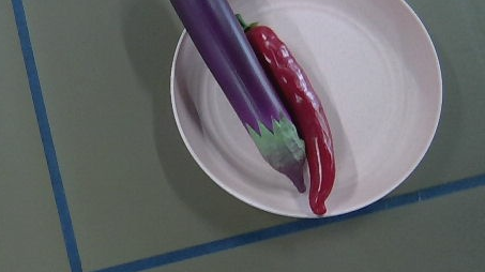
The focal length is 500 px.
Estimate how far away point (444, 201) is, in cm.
43.2
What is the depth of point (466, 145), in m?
0.437
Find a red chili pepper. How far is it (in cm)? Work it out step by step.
Position in the image: (303, 105)
Edges: (266, 27), (330, 192)
Apparent size = √((330 − 266)² + (192 − 27)²) = 177 px
Actual size ≈ 14.9 cm
Distance from the camera = focal length × actual size ÷ apparent size = 500 × 14.9 ÷ 177 = 42.1 cm
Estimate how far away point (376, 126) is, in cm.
43.5
